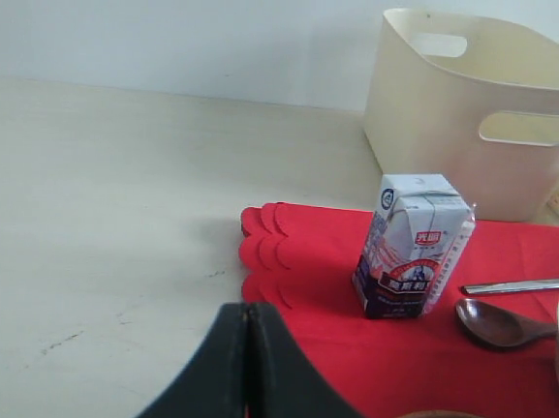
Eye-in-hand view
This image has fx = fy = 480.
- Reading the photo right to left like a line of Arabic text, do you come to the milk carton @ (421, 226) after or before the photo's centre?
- Before
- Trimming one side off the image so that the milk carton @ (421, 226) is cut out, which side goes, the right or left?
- Right
